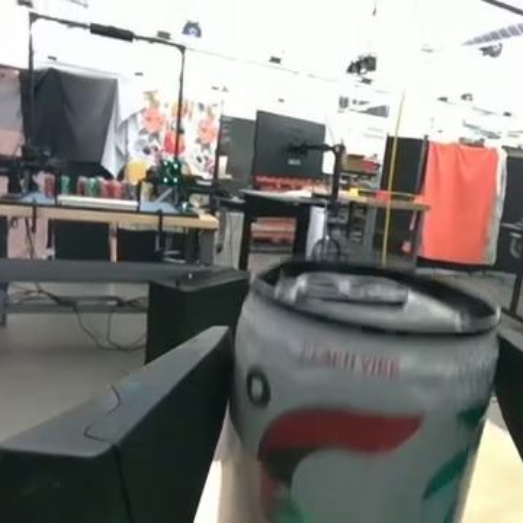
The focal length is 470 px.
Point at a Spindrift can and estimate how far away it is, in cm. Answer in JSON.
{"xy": [365, 342], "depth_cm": 7.4}
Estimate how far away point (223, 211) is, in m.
3.248
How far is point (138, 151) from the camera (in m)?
3.641
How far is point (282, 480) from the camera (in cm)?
8.2
